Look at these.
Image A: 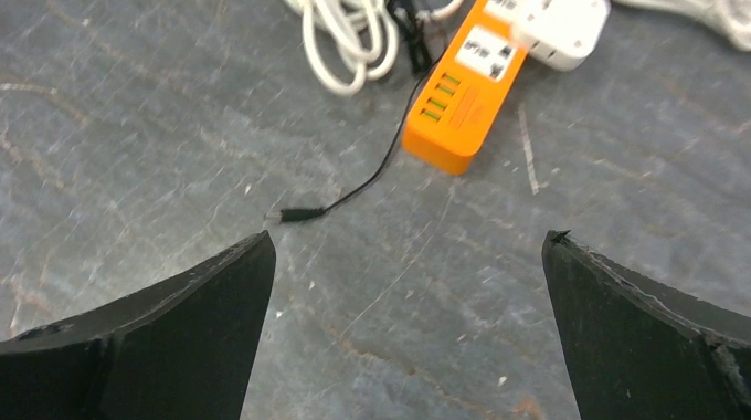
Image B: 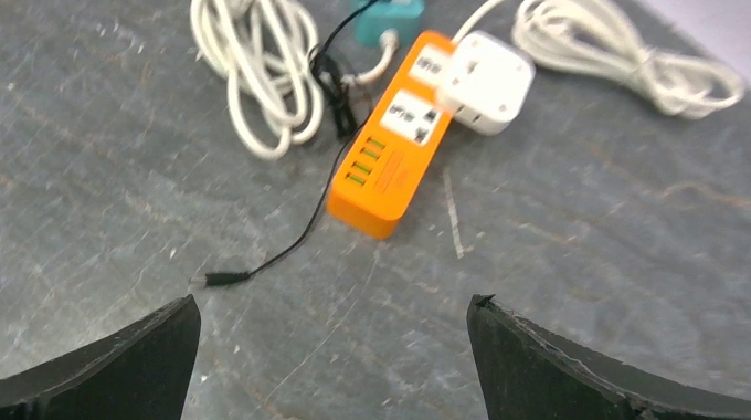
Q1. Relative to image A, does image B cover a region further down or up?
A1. up

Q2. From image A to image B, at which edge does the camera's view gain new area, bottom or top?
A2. top

